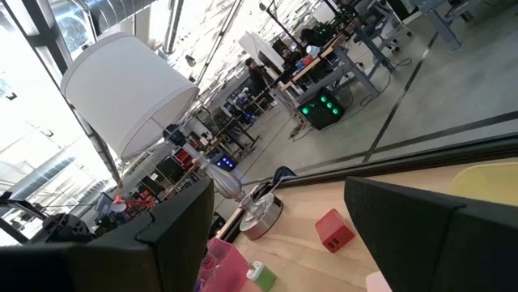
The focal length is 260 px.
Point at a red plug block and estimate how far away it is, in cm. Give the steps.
Position in the image: (335, 234)
Edges: (322, 217), (343, 244)
Apparent size = √((343 - 322)² + (244 - 217)²) = 34 px
Actual size ≈ 5.4 cm
Distance from the camera = focal length · actual size / apparent size = 260 · 5.4 / 34 = 41.3 cm
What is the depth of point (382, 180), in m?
0.44
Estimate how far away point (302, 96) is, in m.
3.54
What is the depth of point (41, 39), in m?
1.73
